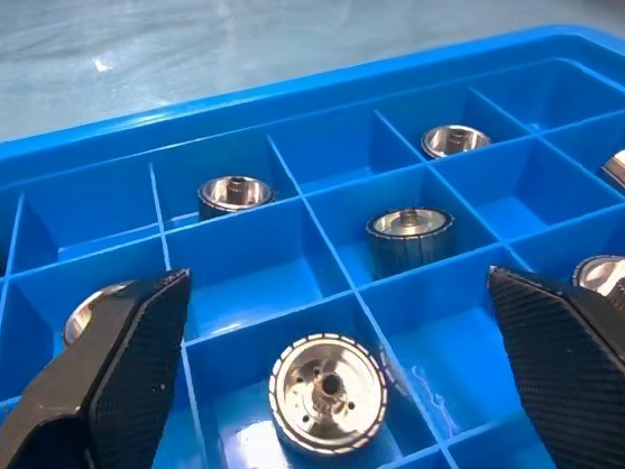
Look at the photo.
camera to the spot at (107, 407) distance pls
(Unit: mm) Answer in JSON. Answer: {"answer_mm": 60}
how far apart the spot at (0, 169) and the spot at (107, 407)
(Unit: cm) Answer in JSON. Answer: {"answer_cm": 14.7}
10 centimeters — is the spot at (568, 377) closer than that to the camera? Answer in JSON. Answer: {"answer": true}
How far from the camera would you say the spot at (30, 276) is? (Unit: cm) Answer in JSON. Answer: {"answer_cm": 14.9}
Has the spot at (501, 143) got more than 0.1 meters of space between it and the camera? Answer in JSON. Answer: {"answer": true}
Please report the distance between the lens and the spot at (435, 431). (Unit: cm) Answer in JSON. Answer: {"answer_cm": 11.2}
